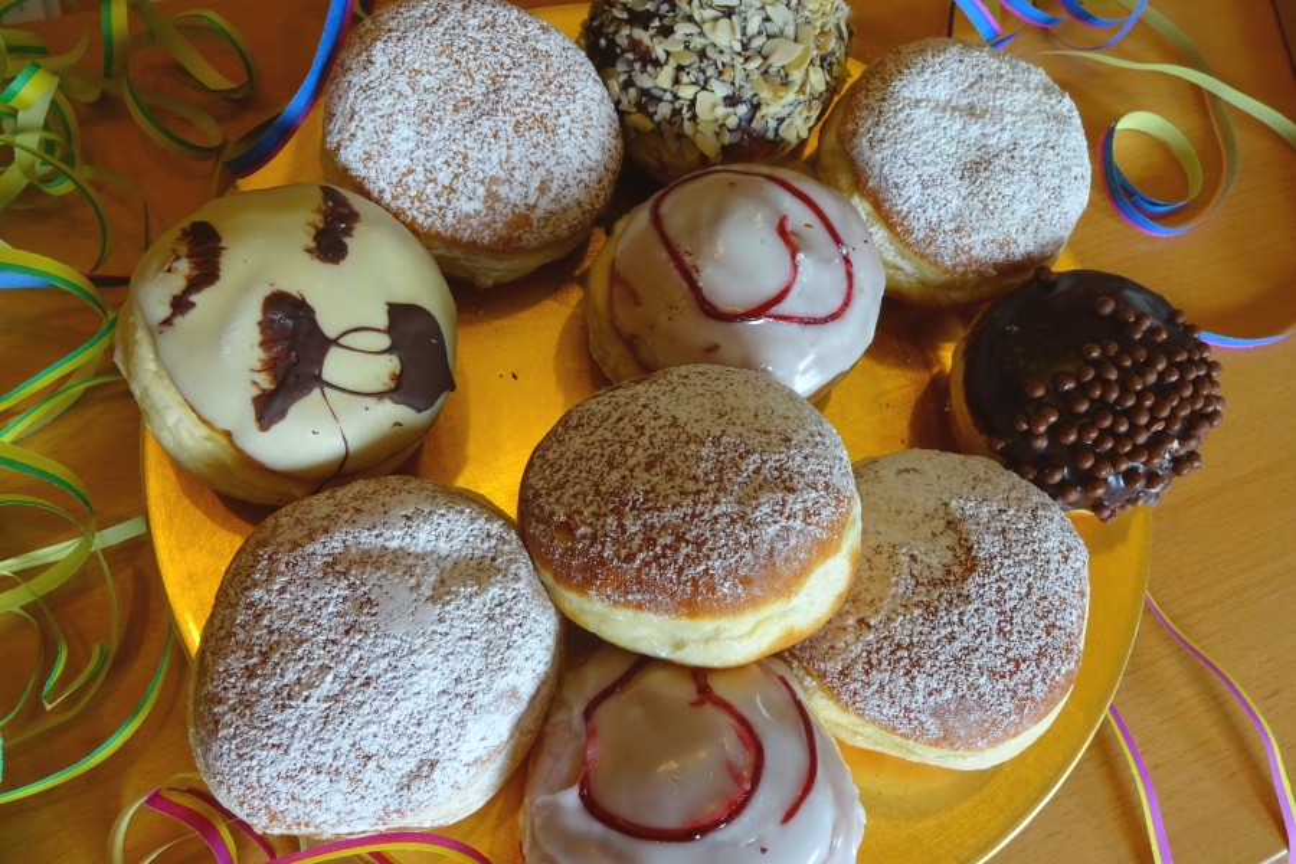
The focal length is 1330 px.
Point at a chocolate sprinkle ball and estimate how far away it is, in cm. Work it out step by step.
Position in the image: (1089, 389)
Edge pixels: (968, 334), (1204, 438)
Apparent size = √((1204 - 968)² + (438 - 334)²) = 258 px
True size ≈ 7.4 cm
Distance from the camera = focal length · true size / apparent size = 1330 · 7.4 / 258 = 38.1 cm
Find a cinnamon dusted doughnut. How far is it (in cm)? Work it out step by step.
Position in the image: (372, 661)
Edge pixels: (216, 797), (516, 534)
Apparent size = √((516 - 216)² + (797 - 534)²) = 399 px
True size ≈ 9.3 cm
Distance from the camera = focal length · true size / apparent size = 1330 · 9.3 / 399 = 31.0 cm
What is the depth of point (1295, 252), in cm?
50.9
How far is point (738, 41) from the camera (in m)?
0.40
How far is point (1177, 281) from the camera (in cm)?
49.6
